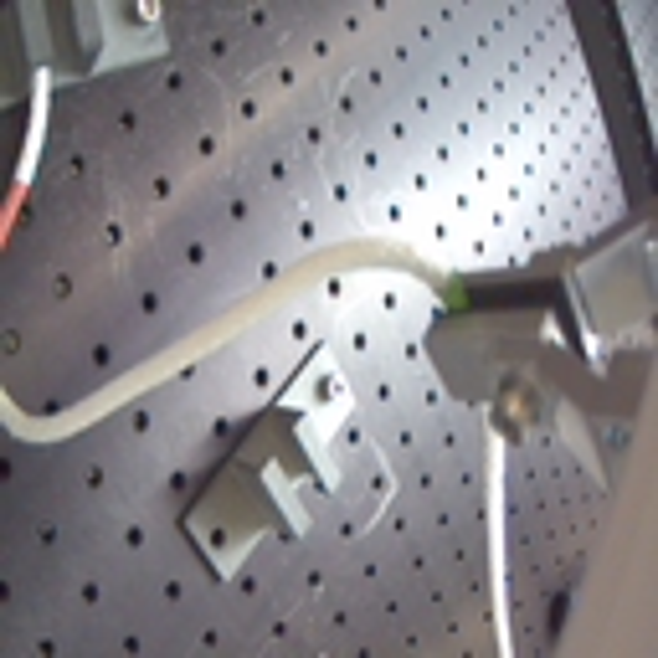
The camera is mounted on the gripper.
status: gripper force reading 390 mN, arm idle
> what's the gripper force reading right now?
390 mN
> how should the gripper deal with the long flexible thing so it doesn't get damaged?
grip it gently, don't kink it
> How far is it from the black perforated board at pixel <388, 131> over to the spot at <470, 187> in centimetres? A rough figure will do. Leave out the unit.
7
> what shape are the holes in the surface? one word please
round
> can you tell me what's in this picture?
a grey metal surface full of small holes with a pale bracket screwed onto it, a cream cable running across, and part of a gripper on the right.
